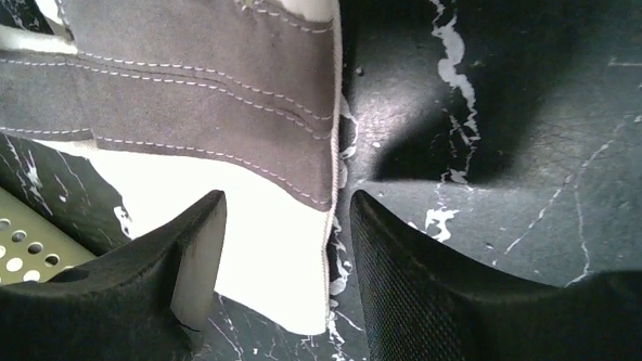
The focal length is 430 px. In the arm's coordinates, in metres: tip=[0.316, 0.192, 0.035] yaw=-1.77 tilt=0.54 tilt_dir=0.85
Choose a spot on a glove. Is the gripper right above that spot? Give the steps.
Glove: at (184, 73)
Going straight down, the gripper lands at: (298, 186)
Error right in the picture ≈ -0.044 m
Error up in the picture ≈ 0.036 m
Picture right, in the arm's axes = (cos(yaw), sin(yaw)) = (cos(-1.77), sin(-1.77)) = (-0.198, -0.980)
Picture up, in the arm's axes = (-sin(yaw), cos(yaw)) = (0.980, -0.198)
Move = error right × picture right + error up × picture up = -0.044 × (-0.198, -0.980) + 0.036 × (0.980, -0.198) = (0.044, 0.036) m
Target = tip + move = (0.316, 0.192) + (0.044, 0.036) = (0.360, 0.228) m
Distance to move = √(0.044² + 0.036²) = 0.057 m
Lined up (within 0.02 m)? 0.057 ≥ 0.02, so no
